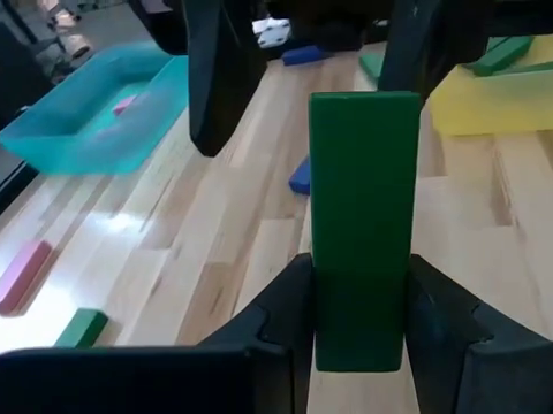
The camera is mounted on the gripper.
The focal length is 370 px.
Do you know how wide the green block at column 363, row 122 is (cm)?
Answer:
It measures about 2.4 cm.
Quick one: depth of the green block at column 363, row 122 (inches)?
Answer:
It's 3.2 in away.
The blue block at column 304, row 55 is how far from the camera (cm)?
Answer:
About 56.8 cm.
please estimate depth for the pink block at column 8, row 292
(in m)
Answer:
Maybe 0.350 m.
